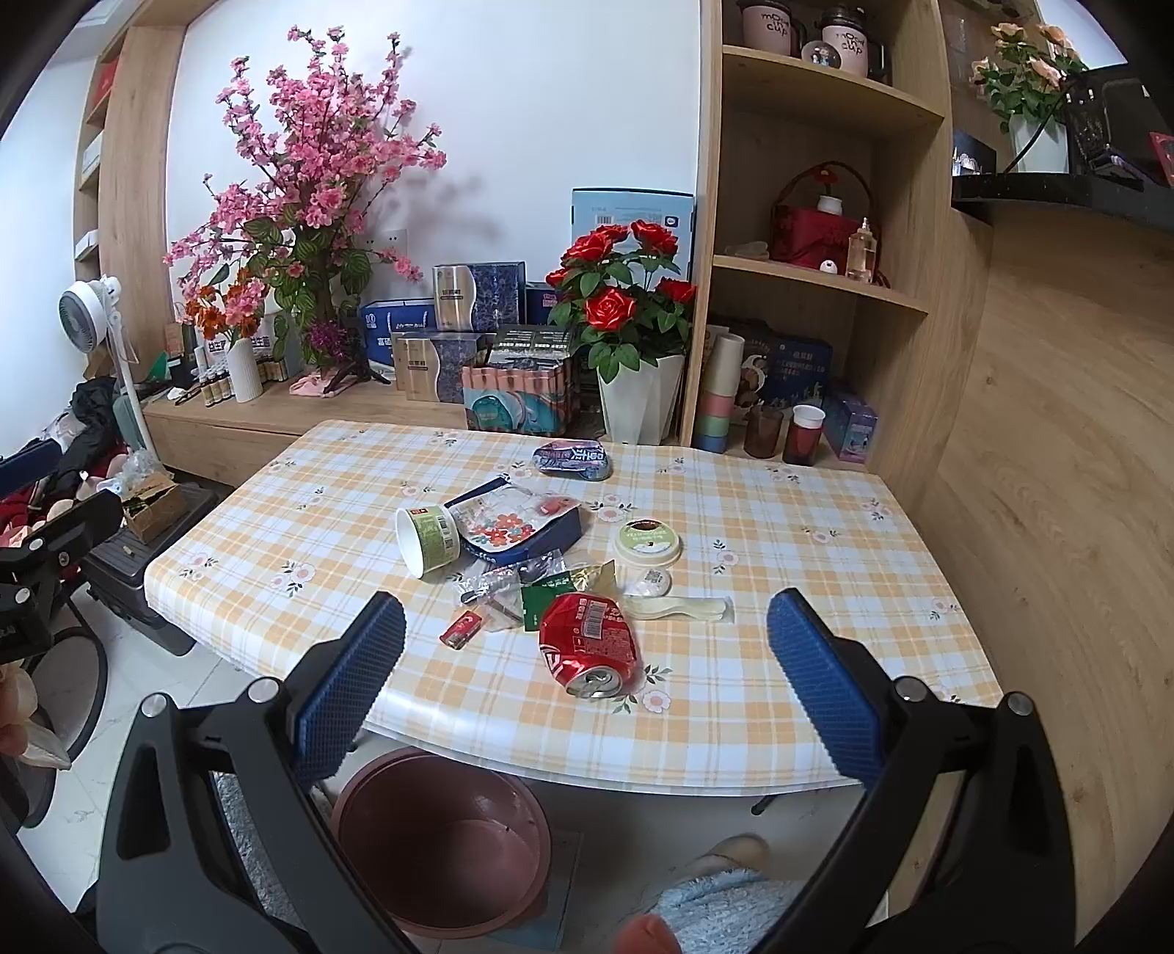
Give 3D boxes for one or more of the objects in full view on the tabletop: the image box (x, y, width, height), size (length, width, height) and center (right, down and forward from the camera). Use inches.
crushed red soda can: [539, 593, 99, 106], [3.6, 3.5, 2.1], [0.1, 6.6, 16.2] in

